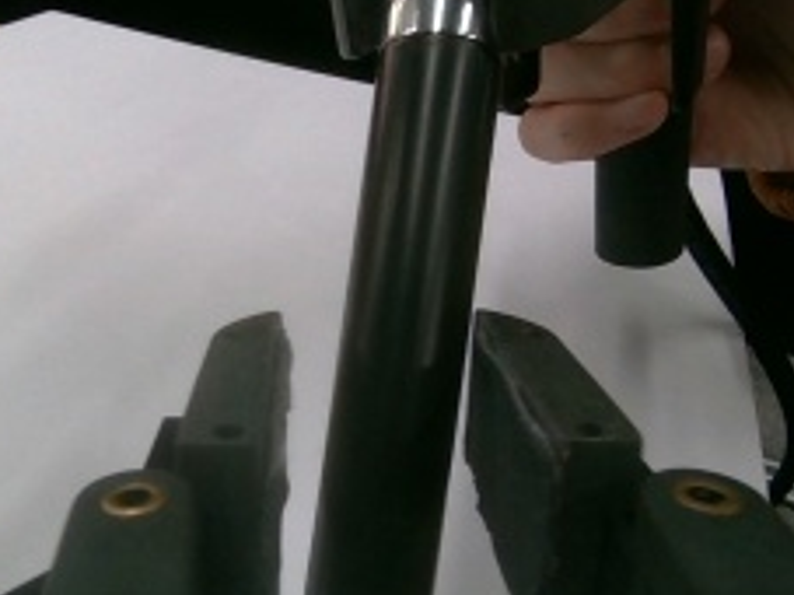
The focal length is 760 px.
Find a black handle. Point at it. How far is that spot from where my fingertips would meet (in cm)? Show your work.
Where the fingertips would meet: pixel (370, 379), depth ≈ 11.4 cm
Black handle: pixel (421, 218), depth ≈ 8.8 cm
Forward = object depth - fingertip depth = 8.8 - 11.4 = -2.6 cm
Right of the fingertips ≈ 0.4 cm
Down from the fingertips ≈ -2.0 cm
Distance = √(forward² + right² + down²) = √((-2.6)² + 0.4² + (-2.0)²) = 3.3 cm
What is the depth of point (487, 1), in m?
0.095
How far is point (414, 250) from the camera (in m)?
0.086
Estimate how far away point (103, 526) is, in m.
0.066
